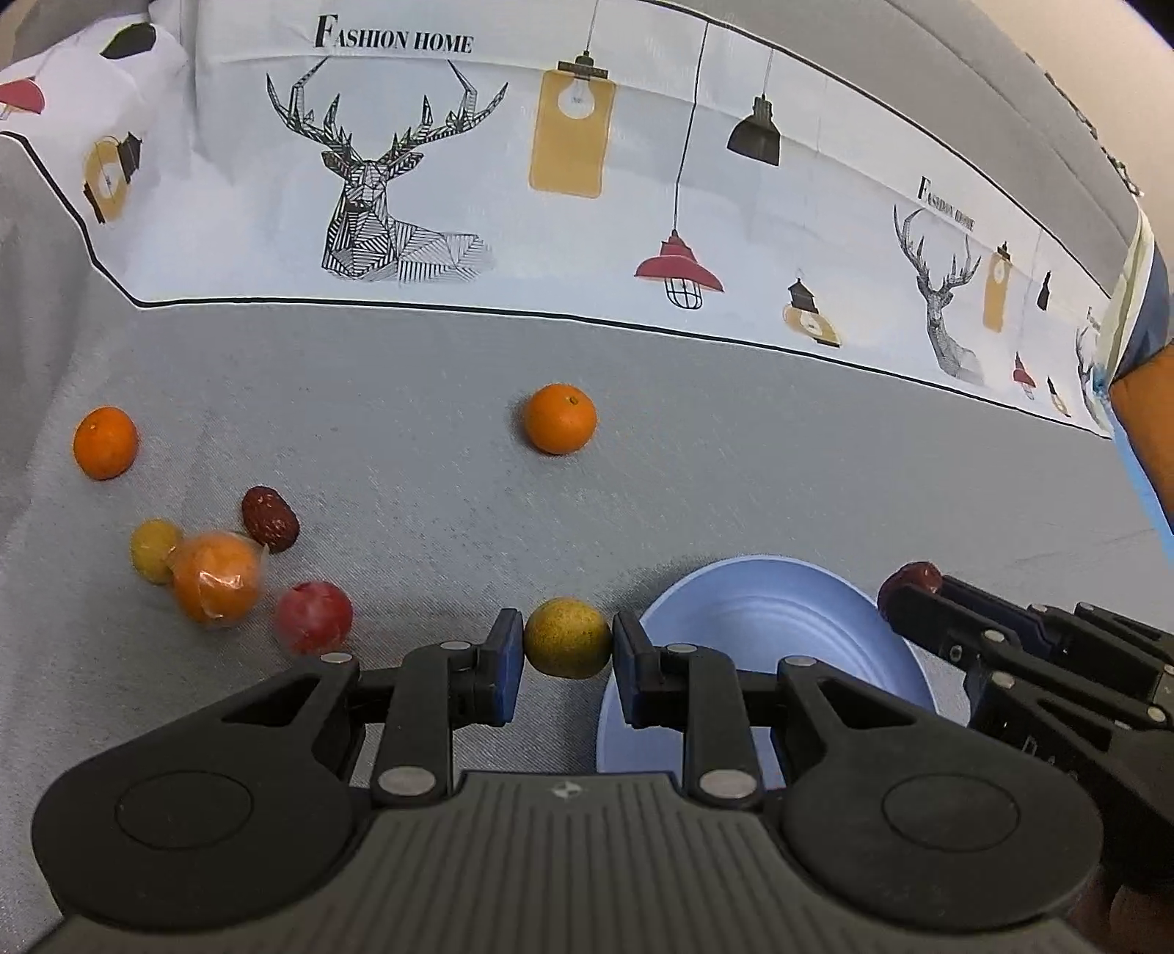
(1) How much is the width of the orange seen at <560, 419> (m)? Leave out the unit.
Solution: 0.039
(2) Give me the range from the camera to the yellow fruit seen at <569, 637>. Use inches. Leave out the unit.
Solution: 5.5
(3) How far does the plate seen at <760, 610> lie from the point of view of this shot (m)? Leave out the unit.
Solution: 0.265
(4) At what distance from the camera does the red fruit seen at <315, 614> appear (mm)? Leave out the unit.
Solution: 190
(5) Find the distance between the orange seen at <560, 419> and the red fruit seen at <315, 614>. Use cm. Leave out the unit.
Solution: 15.8
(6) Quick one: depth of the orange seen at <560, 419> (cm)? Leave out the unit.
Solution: 28.6
